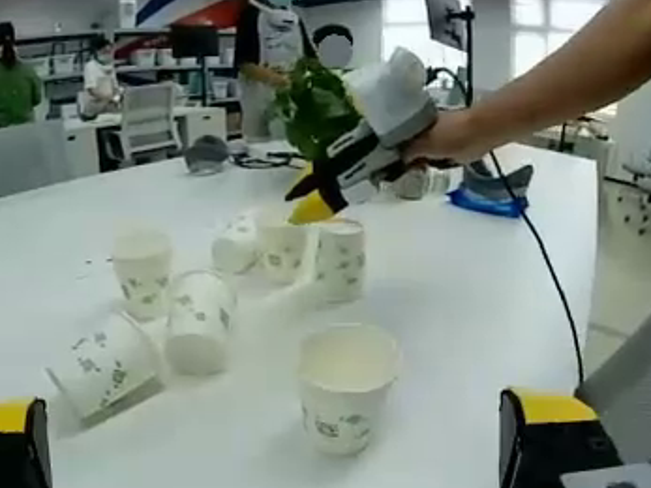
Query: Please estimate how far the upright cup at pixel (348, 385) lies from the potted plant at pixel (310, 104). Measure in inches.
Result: roughly 26.2 inches
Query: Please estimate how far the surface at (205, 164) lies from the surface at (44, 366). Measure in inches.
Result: roughly 30.9 inches
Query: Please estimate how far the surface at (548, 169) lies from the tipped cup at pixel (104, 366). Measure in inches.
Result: roughly 57.7 inches
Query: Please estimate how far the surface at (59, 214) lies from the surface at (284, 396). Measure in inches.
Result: roughly 27.2 inches
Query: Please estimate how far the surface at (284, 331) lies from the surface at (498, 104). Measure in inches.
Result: roughly 12.5 inches
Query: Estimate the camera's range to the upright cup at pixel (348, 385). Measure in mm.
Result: Estimated at 236 millimetres.
